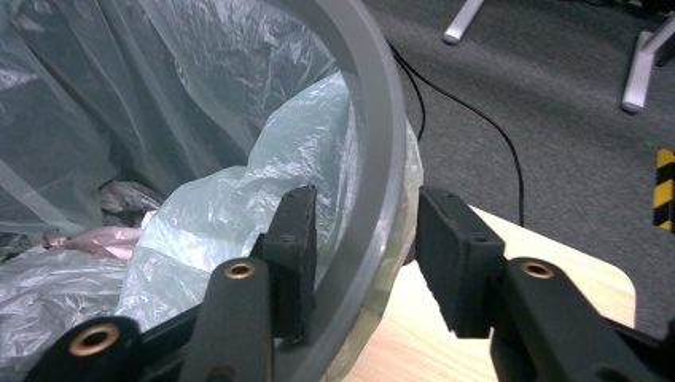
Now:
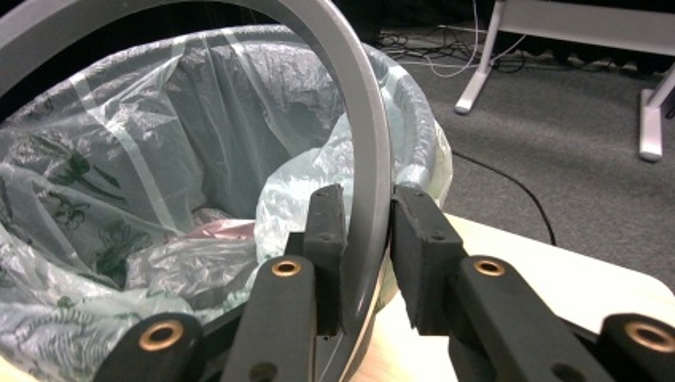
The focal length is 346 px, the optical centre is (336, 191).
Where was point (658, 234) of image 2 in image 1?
[619, 188]
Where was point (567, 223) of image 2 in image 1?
[538, 172]
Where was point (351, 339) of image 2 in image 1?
on the gripper
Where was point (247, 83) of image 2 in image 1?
[149, 27]
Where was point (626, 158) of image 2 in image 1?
[608, 107]
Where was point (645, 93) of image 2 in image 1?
[644, 35]
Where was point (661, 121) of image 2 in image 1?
[651, 69]
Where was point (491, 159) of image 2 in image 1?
[473, 99]
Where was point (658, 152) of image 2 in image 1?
[640, 103]
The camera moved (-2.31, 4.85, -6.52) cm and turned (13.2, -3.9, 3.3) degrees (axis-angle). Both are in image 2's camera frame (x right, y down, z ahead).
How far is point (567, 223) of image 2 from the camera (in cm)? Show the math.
In image 1: (538, 172)
Lens distortion: small
Corrected for the turn = (538, 172) rotated by (-13.2, 3.9, -3.3) degrees = (574, 240)
Shift in y = 240 − 223 = 17 px
Pixels from centre = 240 − 191 = 49 px
Depth = (focal length × move down − pixels from centre × move ahead) / shift = (346 × 4.85 − 49 × (-6.52)) / 17 = (1678.1 − (-319.48)) / 17 = 1997.58 / 17 = 117.5 cm
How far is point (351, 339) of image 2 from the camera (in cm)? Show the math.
In image 1: it moves with the camera, so can't triangulate
Depth by eye ≈ 9.0 cm
